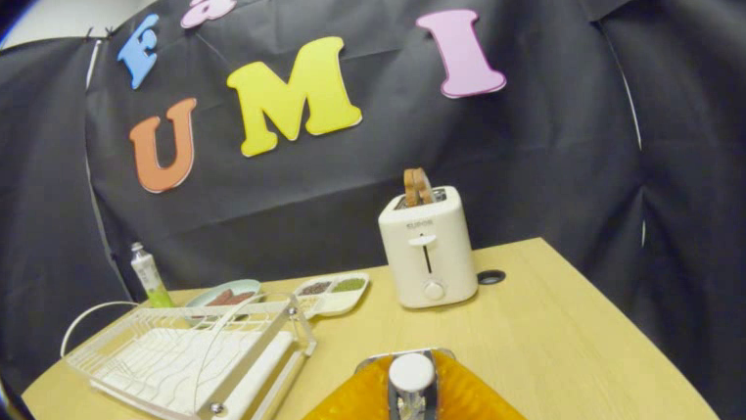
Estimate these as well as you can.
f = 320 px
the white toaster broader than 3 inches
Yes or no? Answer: yes
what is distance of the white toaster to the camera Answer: 15.7 inches
